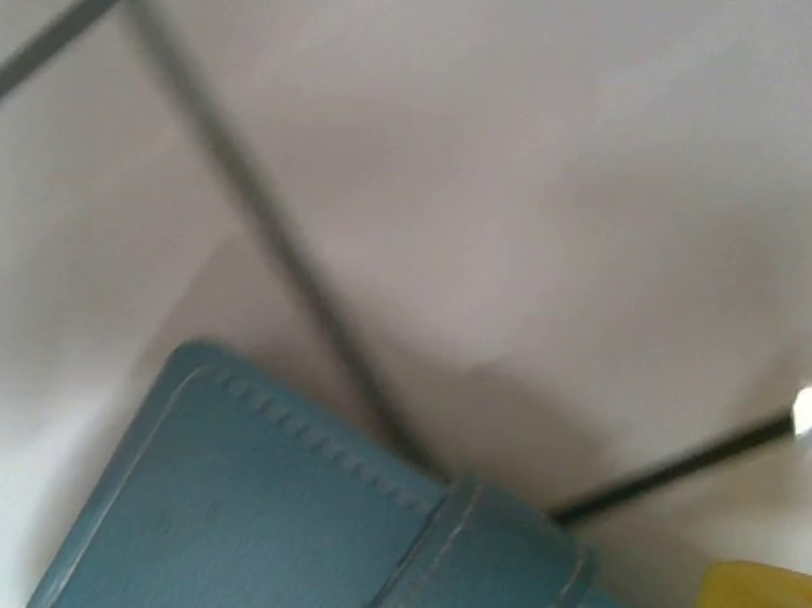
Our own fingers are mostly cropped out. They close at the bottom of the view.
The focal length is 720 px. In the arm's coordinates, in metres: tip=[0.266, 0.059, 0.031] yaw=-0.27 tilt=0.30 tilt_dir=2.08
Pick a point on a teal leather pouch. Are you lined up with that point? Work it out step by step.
Teal leather pouch: pixel (264, 594)
Where the gripper would land: (358, 550)
Error right in the image ≈ -0.014 m
Error up in the image ≈ -0.007 m
Image right, in the arm's axes = (cos(yaw), sin(yaw)) = (cos(-0.27), sin(-0.27)) = (0.964, -0.267)
Image up, in the arm's axes = (-sin(yaw), cos(yaw)) = (0.267, 0.964)
Move = error right · image right + error up · image up = -0.014 · (0.964, -0.267) + (-0.007) · (0.267, 0.964) = (-0.015, -0.003) m
New position = tip + move = (0.266, 0.059) + (-0.015, -0.003) = (0.251, 0.056) m
Distance to move = √((-0.015)² + (-0.003)²) = 0.015 m
Lined up (within 0.02 m)? 0.015 < 0.02, so yes
